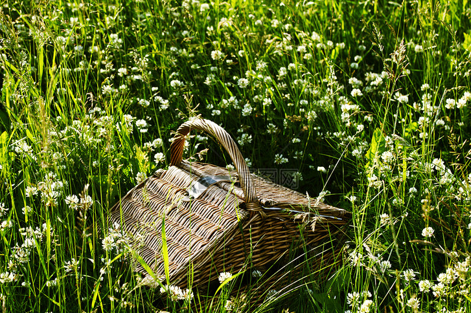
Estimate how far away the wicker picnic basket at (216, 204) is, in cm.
200.7
